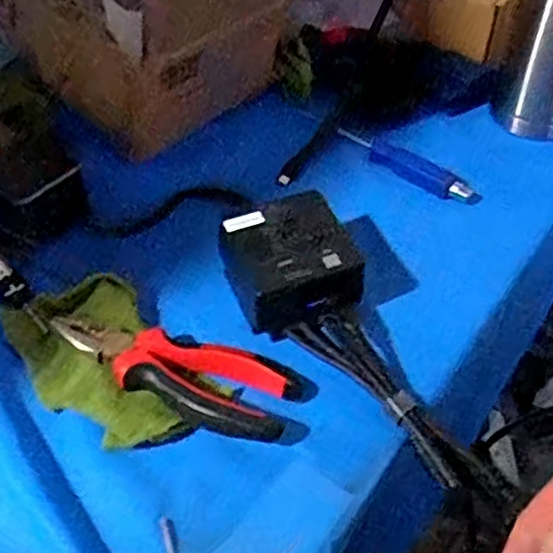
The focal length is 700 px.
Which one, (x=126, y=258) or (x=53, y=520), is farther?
(x=126, y=258)

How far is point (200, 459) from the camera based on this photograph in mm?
395

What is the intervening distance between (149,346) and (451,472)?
0.190m

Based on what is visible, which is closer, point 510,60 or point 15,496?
point 15,496

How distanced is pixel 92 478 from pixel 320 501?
0.407 feet

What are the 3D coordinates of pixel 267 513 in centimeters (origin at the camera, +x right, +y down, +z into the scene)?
(-0.5, 12.6, 37.8)

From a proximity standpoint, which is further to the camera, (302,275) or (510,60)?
(510,60)

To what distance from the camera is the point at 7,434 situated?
40.3 centimetres

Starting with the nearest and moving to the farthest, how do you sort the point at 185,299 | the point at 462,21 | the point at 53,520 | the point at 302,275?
the point at 53,520 → the point at 302,275 → the point at 185,299 → the point at 462,21

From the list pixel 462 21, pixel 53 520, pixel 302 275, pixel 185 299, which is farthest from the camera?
pixel 462 21

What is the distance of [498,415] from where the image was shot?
3.070 feet

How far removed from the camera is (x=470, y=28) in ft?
2.034

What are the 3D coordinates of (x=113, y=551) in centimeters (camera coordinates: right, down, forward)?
(-8.3, 13.9, 36.2)

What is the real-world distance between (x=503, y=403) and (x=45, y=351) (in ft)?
2.220

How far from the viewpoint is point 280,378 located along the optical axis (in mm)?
419

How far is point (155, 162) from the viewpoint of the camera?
550mm

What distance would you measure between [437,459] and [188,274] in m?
0.207

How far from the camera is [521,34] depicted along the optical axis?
0.610 m

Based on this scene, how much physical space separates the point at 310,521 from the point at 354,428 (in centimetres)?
6.0

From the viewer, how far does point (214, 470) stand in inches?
15.42

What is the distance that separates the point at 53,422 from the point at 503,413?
686mm

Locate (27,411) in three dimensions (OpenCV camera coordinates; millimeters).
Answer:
(-145, 78, 416)

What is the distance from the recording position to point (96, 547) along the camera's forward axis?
36.3cm
